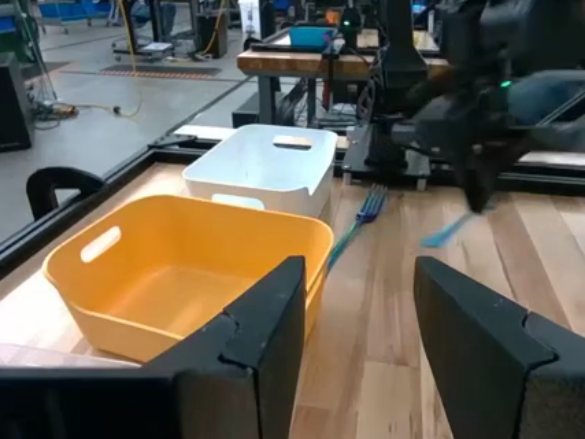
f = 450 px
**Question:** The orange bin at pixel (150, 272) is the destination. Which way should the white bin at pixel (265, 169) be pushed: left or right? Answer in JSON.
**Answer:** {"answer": "left"}

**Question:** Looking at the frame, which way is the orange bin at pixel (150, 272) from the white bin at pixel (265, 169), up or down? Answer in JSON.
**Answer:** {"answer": "down"}

